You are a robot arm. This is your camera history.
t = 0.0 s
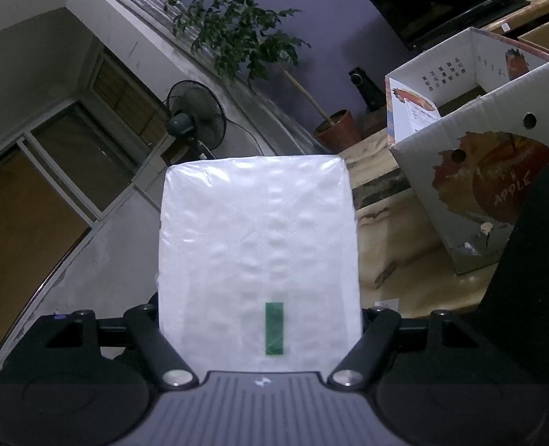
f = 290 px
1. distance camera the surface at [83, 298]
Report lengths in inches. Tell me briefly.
It's roughly 85.9 in from the lens.
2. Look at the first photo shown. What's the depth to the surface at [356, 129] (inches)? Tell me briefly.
It's about 60.2 in away.
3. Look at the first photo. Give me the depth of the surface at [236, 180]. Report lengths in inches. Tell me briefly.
The camera is 3.8 in from the surface at [236, 180].
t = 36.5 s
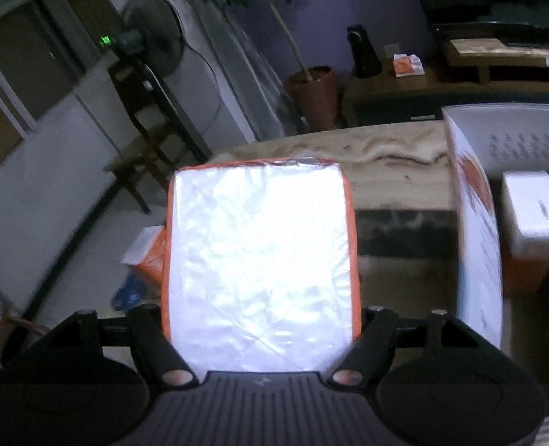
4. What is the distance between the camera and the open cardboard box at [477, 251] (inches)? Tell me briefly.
Approximately 7.5 in.
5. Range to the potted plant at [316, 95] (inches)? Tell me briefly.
Around 49.1 in.
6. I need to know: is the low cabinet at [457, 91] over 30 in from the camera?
Yep.
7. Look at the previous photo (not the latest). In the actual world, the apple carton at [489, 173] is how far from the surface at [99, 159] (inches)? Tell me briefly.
That's roughly 135.6 in.
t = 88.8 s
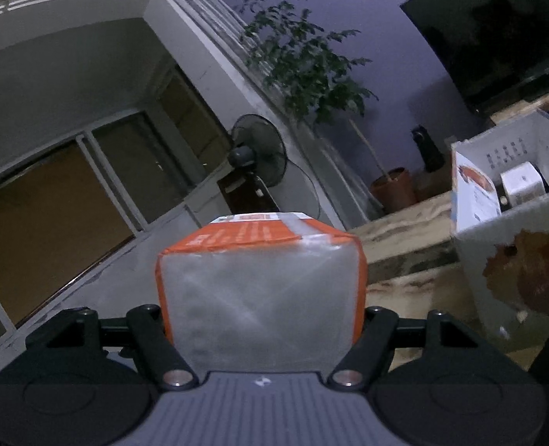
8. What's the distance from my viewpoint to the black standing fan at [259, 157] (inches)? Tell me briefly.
About 65.7 in.
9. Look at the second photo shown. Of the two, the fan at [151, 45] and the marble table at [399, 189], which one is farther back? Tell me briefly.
Probably the fan.
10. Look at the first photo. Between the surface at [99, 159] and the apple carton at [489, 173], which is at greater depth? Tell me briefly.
Probably the surface at [99, 159].
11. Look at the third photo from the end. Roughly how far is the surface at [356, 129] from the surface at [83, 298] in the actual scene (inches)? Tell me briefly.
Close to 103.4 in.
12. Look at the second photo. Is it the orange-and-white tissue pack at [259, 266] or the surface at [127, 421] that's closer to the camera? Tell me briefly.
The surface at [127, 421] is in front.
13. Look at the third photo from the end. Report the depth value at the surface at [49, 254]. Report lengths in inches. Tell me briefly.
It's about 83.5 in away.
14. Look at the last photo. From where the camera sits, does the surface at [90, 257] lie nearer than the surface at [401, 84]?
Nope.
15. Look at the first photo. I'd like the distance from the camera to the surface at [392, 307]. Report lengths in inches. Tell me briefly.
Its depth is about 15.1 in.
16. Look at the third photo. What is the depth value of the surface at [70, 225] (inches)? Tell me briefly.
Estimated at 88.3 in.
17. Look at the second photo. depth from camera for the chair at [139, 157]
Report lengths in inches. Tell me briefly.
It's roughly 56.3 in from the lens.
